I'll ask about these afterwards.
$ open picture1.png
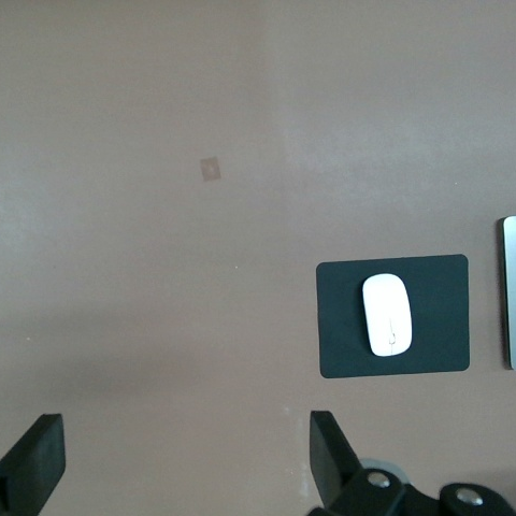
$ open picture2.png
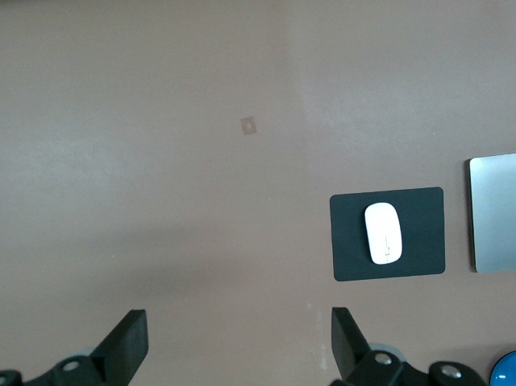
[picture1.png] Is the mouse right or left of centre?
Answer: right
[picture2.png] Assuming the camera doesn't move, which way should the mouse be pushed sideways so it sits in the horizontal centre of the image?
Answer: left
